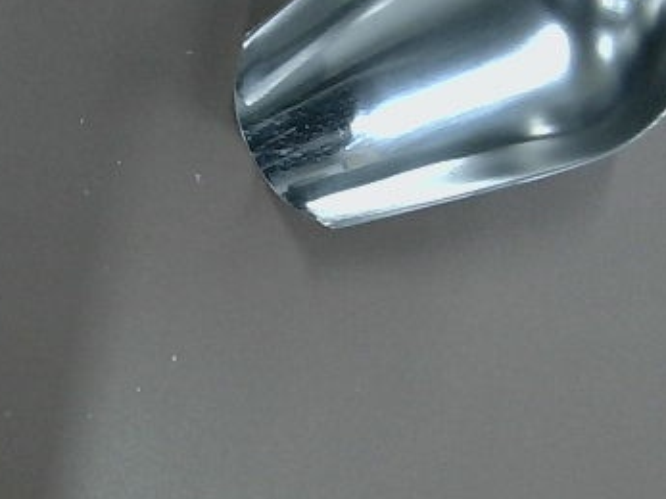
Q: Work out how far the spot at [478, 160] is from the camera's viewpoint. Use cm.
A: 29.0 cm
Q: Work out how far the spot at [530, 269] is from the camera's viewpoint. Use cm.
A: 31.7 cm
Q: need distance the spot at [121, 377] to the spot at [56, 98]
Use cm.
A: 9.7 cm
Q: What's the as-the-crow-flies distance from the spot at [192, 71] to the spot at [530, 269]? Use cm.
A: 13.5 cm
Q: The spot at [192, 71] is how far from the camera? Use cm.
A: 29.6 cm
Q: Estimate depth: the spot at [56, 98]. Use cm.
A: 29.0 cm
